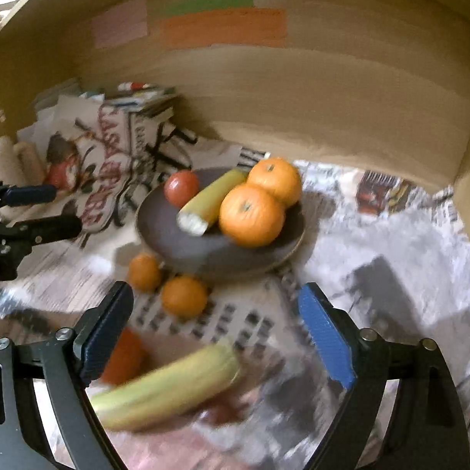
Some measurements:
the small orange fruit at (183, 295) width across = 3.7 cm
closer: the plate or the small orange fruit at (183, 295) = the small orange fruit
